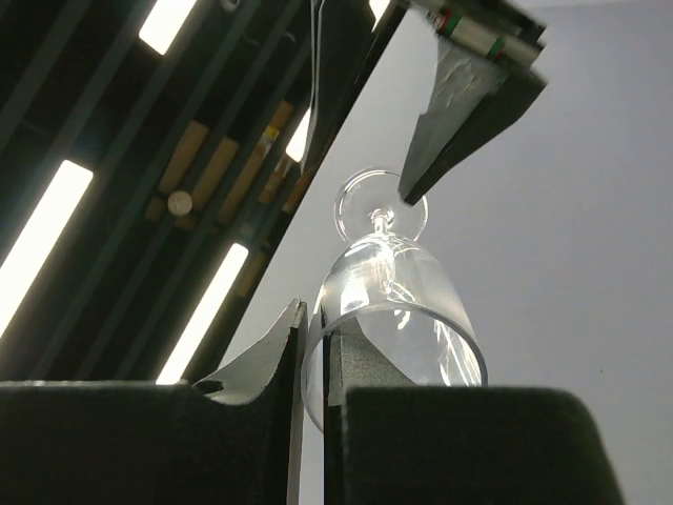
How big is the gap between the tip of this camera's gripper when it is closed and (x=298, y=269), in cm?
81.5

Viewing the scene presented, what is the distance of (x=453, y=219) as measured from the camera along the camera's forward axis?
79.1 centimetres

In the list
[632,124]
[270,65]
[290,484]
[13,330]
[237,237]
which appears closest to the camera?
[290,484]

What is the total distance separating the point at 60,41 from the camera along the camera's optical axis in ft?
3.99

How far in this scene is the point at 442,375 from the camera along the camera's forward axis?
0.500 ft

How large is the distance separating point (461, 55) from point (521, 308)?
0.57 meters

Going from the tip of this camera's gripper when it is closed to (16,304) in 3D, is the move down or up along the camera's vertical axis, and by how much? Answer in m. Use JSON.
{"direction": "down", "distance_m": 0.138}

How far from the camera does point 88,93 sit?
130.4 cm

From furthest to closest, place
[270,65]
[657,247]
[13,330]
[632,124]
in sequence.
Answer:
[270,65] > [13,330] > [632,124] > [657,247]

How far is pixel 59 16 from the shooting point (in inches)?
47.34

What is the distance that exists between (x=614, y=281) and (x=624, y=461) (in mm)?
246

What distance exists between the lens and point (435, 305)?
0.415 ft

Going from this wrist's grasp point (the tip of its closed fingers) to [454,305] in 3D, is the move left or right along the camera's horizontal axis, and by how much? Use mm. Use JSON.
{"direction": "right", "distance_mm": 45}

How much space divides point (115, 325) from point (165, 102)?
90.3cm

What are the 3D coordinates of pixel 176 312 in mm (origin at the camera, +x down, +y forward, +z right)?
(243, 1819, -727)

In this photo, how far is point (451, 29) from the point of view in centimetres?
16.4

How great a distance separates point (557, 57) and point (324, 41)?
2.604 feet

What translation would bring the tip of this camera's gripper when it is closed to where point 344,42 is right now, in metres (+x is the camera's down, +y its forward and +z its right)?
(-0.104, 0.014, 0.009)

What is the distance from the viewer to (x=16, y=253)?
52.00 inches

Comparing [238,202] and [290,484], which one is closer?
[290,484]

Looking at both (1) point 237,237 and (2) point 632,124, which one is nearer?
(2) point 632,124

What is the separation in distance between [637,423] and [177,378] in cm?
183.9

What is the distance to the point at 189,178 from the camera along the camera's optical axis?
1646 millimetres

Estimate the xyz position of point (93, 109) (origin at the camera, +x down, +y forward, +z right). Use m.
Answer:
(-0.486, 1.339, -0.812)

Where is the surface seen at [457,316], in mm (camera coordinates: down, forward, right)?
(18, 129, 37)

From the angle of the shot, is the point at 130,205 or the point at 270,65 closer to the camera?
the point at 130,205

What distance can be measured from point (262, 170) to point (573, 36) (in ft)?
4.47
